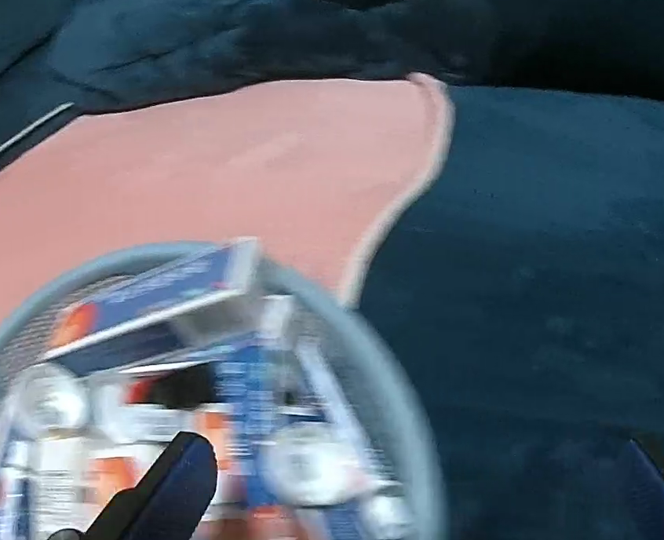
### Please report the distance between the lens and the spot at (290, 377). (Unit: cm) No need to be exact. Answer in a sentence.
The z-distance from the camera to the spot at (290, 377) is 19cm.

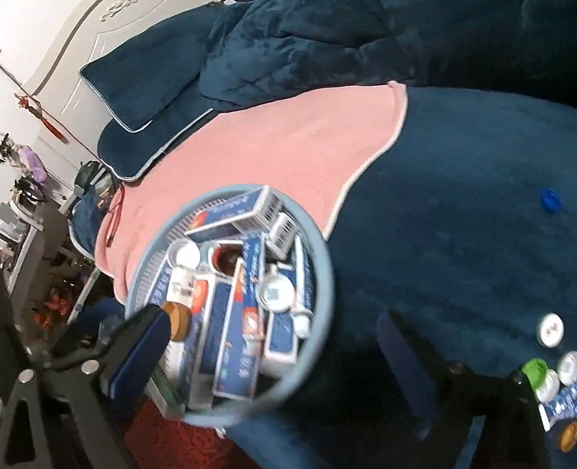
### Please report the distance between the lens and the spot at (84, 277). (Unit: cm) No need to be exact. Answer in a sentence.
The z-distance from the camera to the spot at (84, 277) is 65cm.

